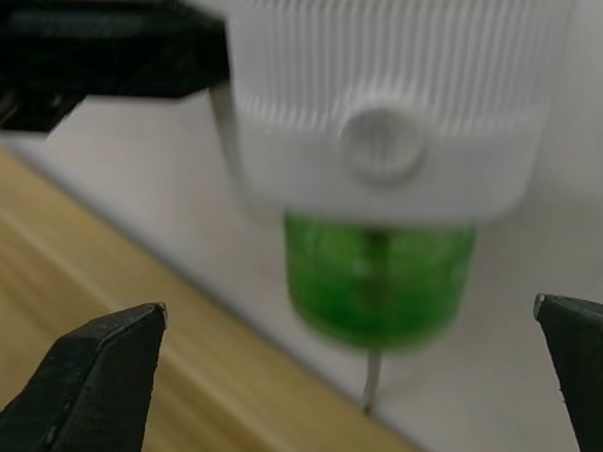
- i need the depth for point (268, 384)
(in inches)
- 15.3 in
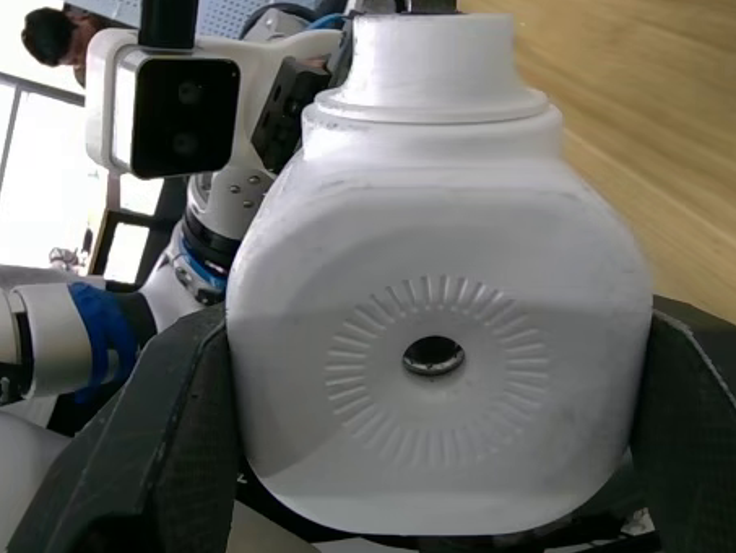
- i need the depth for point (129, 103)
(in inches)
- 7.9 in
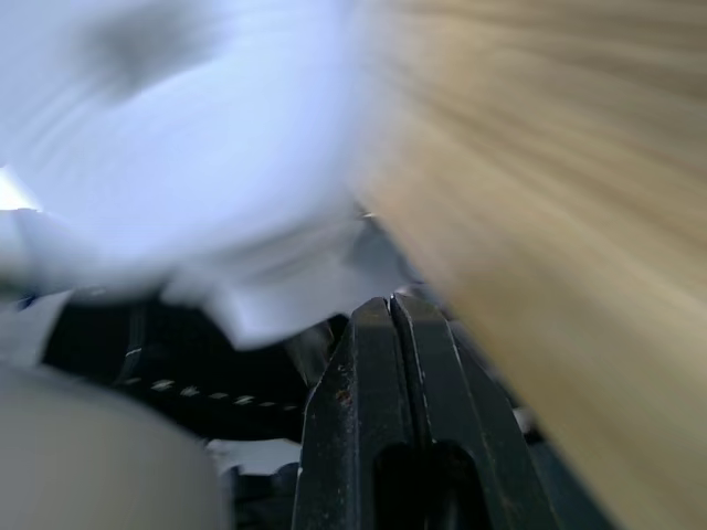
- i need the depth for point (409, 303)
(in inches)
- 3.3 in
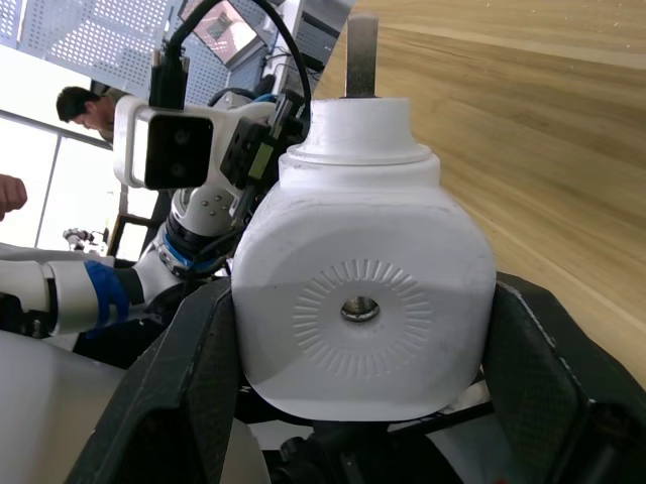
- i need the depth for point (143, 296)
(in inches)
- 14.8 in
